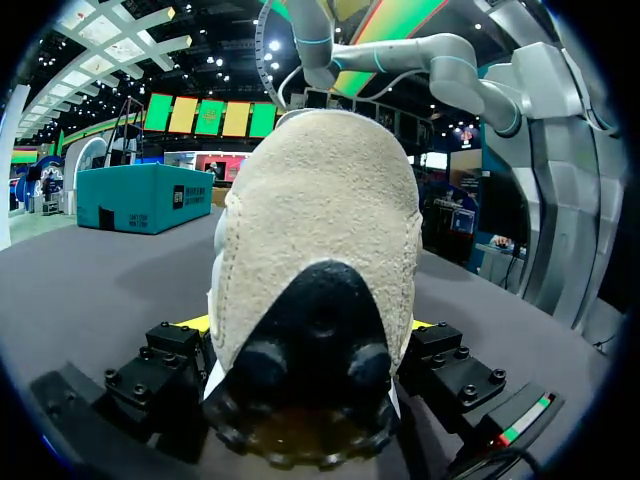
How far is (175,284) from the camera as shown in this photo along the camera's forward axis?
18.0cm

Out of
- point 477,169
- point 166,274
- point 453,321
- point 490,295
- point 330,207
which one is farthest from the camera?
point 477,169

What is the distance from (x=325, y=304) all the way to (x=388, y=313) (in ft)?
0.064

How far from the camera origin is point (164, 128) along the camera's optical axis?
12.587ft

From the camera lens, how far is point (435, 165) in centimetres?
419.4

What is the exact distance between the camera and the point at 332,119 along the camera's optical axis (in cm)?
6.1

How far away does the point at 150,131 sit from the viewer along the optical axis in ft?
12.129

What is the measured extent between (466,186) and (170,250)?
15.704ft

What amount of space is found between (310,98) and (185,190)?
2182 millimetres

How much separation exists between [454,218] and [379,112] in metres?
2.903

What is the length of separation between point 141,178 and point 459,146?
17.624 ft

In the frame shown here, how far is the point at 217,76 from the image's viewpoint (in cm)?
377.2

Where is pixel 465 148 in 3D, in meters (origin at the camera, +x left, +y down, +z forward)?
(-3.362, -2.011, 3.464)

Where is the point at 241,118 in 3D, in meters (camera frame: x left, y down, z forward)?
(1.725, -2.910, 4.290)

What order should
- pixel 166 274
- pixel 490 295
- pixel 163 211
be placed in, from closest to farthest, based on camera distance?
pixel 166 274, pixel 490 295, pixel 163 211

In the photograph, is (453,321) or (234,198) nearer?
(234,198)

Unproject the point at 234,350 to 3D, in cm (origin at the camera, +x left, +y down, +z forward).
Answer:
(2.2, 3.2, 5.1)

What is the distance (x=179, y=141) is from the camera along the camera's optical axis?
4133mm

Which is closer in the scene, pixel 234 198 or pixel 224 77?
pixel 234 198

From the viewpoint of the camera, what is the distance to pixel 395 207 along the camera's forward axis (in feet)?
0.201

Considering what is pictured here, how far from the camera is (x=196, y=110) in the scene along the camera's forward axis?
4017 millimetres

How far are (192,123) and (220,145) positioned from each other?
42.30 inches

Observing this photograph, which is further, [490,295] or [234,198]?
[490,295]
